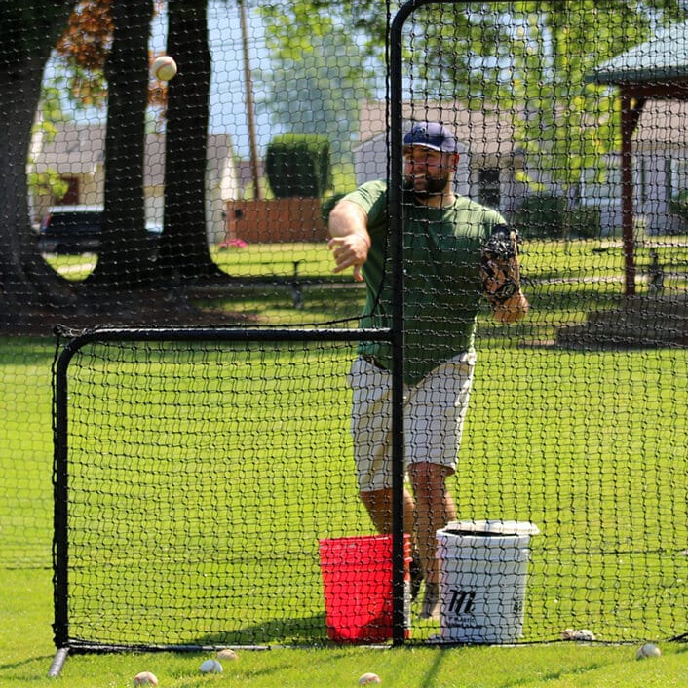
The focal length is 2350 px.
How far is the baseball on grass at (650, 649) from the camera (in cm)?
828.1
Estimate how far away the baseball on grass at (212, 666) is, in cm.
812.5
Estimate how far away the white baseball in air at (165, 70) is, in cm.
1357.0
